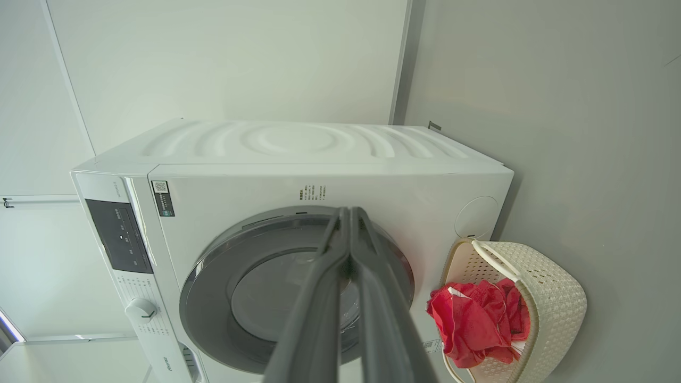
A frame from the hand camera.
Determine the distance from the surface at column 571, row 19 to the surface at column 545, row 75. My estimate is 92 millimetres.
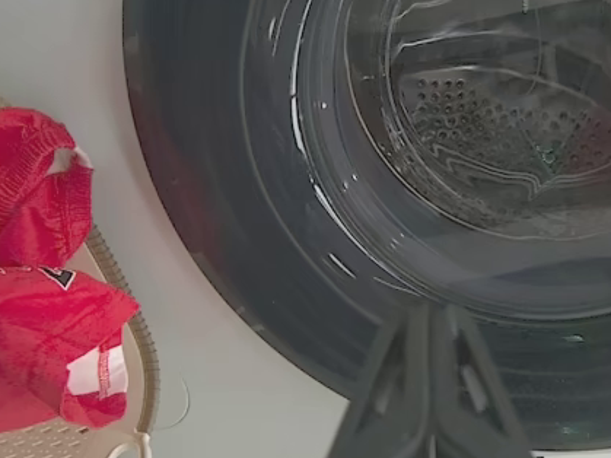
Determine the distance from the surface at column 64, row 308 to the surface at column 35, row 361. My estimate is 28 millimetres.
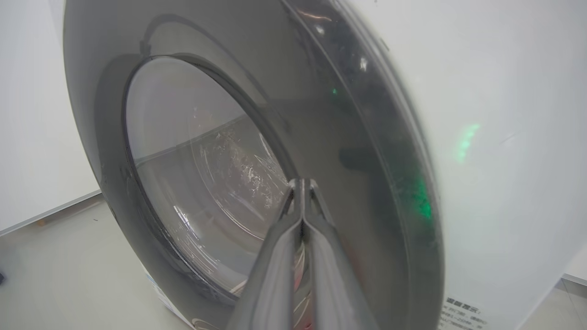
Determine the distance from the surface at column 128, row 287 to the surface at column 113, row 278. My estimate is 69 millimetres.
